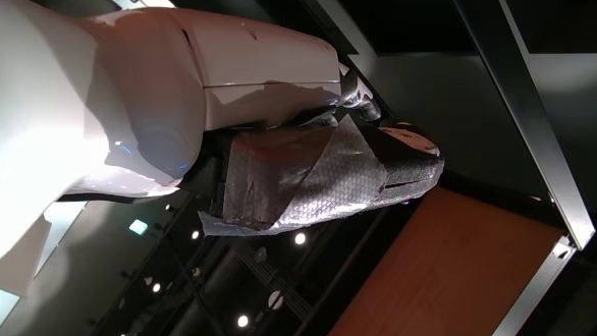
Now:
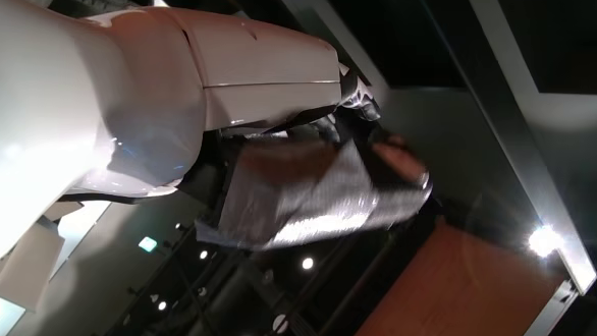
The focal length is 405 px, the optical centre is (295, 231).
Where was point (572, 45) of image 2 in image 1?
[562, 2]
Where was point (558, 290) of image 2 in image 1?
[556, 247]
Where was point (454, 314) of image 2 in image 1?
[450, 278]
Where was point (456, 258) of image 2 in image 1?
[450, 222]
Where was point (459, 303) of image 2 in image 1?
[455, 268]
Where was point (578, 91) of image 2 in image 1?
[569, 50]
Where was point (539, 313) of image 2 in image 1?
[536, 272]
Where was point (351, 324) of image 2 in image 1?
[346, 294]
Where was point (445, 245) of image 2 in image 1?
[439, 210]
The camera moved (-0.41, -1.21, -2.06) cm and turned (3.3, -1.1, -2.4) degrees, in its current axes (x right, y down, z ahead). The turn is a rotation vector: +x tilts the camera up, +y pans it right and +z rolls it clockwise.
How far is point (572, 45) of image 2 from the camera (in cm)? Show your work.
Same point in image 1: (562, 2)
Lens distortion: small
With the camera's turn undone = (562, 2) rotated by (-3.3, 1.1, 2.4) degrees = (574, 40)
Disparity in y = 40 - 45 = -5 px, too small to triangulate
Depth ≈ 183.1 cm
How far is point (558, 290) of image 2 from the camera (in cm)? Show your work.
Same point in image 1: (556, 247)
Lens distortion: small
With the camera's turn undone = (556, 247) rotated by (-3.3, 1.1, 2.4) degrees = (567, 282)
Disparity in x = 567 - 558 = 9 px, too small to triangulate
Depth ≈ 53.8 cm
